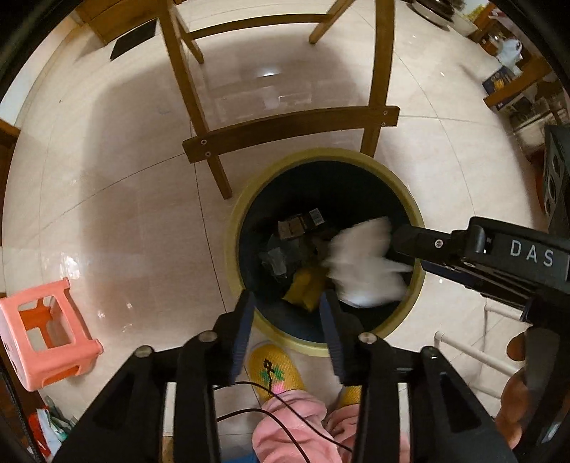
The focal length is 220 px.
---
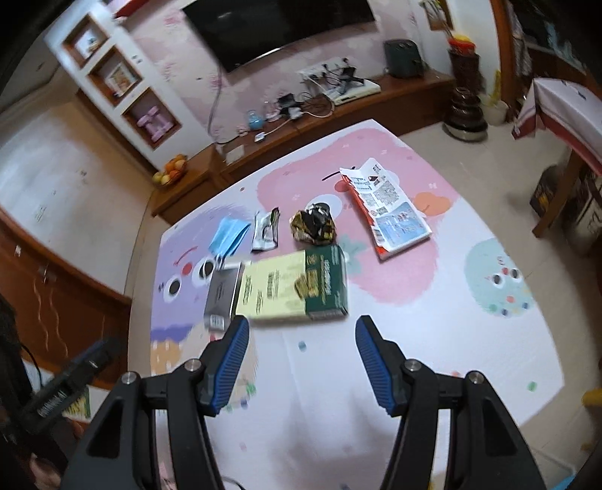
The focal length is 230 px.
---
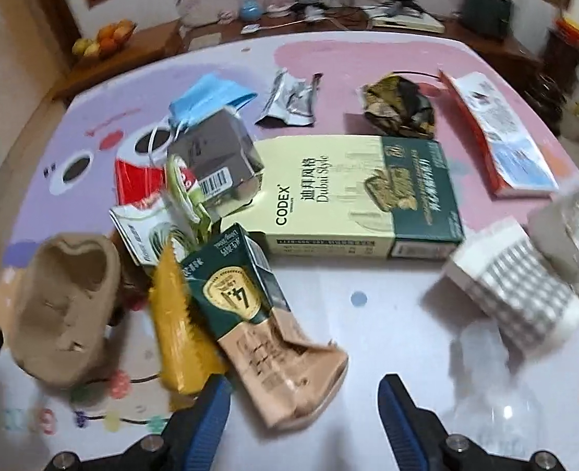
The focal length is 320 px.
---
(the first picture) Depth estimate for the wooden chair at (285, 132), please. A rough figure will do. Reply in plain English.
Somewhere near 33cm.
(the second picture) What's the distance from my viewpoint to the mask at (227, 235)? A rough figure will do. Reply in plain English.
It's 43cm away.
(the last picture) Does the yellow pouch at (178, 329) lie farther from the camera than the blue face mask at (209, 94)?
No
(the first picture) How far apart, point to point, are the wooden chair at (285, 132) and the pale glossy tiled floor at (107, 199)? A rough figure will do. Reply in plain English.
roughly 51cm
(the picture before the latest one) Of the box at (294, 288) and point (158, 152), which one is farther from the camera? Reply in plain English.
Point (158, 152), I'd say.
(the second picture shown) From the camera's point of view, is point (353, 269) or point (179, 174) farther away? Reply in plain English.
I'd go with point (179, 174).
